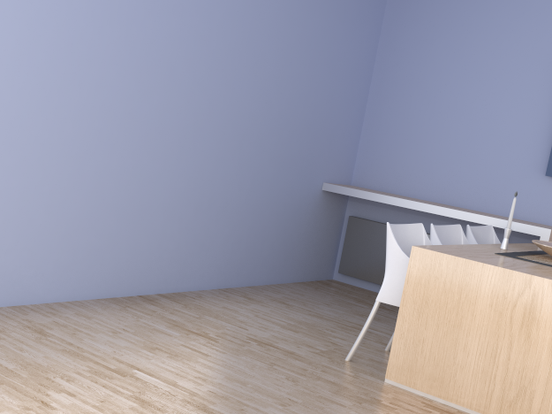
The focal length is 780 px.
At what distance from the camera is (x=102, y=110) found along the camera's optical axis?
4.39 metres

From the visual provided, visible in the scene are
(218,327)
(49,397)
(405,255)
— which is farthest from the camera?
(218,327)

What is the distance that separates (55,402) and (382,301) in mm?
1963

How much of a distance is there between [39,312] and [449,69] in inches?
153

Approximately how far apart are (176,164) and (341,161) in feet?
6.73

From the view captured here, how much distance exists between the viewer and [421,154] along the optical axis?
21.4 ft

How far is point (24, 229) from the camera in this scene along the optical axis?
13.5ft

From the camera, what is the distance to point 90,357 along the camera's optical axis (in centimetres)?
353

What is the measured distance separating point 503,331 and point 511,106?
2830 millimetres

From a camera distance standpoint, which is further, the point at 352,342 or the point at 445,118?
the point at 445,118

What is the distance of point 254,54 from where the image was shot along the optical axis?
5429 mm

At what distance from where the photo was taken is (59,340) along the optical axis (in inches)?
146

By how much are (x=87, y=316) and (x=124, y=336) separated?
36 centimetres

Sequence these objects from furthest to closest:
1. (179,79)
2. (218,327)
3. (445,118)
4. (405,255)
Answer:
(445,118)
(179,79)
(218,327)
(405,255)

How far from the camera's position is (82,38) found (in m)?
4.18

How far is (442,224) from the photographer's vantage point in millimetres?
6401

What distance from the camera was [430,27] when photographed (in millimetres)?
6516

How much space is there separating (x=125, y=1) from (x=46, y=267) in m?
1.56

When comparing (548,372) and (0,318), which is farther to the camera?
(0,318)

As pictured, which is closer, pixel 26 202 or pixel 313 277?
pixel 26 202

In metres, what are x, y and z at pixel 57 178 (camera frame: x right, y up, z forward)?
(-1.20, 0.16, 4.23)

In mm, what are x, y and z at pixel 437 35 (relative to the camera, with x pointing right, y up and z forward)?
(1292, 1373, 6481)

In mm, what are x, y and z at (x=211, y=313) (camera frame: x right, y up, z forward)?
(-400, -661, 4830)
